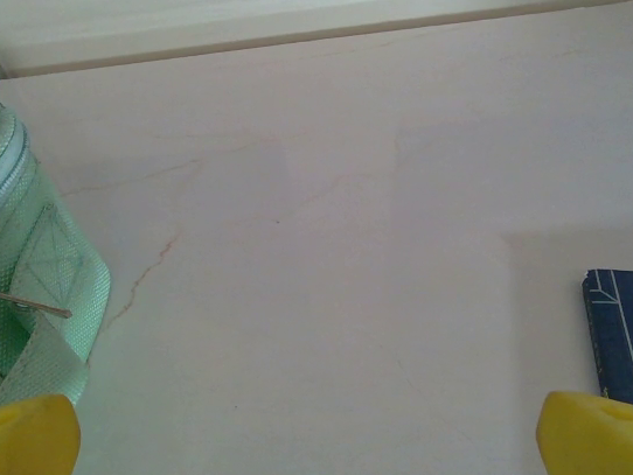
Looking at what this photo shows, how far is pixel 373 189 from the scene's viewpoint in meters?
0.249

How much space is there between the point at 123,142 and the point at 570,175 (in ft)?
0.897

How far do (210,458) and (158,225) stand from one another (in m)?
0.131

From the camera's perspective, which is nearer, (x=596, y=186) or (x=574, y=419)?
(x=574, y=419)

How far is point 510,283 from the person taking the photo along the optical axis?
0.648ft

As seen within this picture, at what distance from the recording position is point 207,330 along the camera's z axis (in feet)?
0.642

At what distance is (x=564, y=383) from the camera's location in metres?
0.166

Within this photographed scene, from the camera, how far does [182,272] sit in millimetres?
221

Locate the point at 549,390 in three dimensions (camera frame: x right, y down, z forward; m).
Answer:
(0.083, 0.054, 0.164)

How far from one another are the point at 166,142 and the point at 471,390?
239mm

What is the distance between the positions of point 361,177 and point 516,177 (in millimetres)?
81

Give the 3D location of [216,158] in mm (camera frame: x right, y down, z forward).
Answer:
(-62, -49, 284)

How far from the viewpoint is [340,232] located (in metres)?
0.229

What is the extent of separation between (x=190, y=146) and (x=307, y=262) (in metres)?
0.132

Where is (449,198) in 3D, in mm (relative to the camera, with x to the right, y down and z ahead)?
(68, -20, 238)

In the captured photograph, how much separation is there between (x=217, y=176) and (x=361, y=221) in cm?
9.4

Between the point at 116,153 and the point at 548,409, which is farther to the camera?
the point at 116,153

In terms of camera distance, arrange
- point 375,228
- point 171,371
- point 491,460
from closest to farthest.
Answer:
point 491,460, point 171,371, point 375,228

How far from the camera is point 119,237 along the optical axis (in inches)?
9.55

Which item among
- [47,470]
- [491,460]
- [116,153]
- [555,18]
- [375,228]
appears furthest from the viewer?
[555,18]

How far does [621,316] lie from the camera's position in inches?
6.81

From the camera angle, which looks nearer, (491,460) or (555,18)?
(491,460)

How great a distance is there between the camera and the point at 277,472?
153 millimetres
